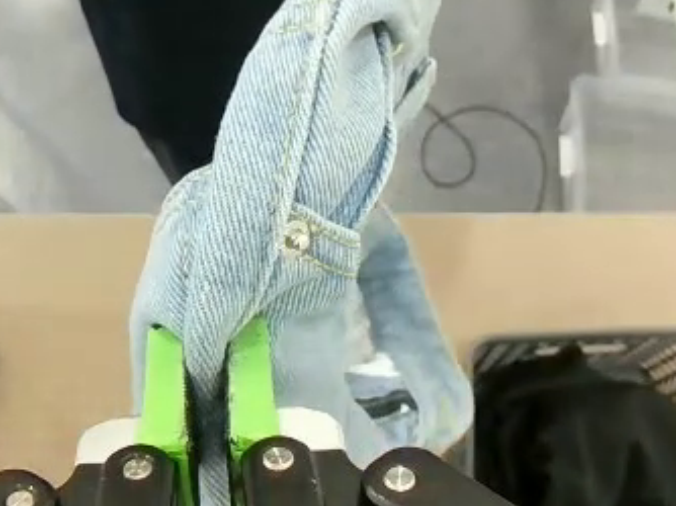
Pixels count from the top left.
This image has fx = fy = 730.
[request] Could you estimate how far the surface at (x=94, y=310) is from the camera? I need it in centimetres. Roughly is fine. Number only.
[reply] 68
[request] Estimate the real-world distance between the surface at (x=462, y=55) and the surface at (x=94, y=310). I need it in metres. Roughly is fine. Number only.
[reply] 1.38
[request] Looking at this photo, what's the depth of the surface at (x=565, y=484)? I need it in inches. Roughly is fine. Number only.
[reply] 18
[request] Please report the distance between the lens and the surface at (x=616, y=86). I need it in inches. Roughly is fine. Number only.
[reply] 65
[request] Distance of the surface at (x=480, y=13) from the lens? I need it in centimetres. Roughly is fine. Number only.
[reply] 186
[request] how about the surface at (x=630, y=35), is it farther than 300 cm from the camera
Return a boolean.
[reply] False
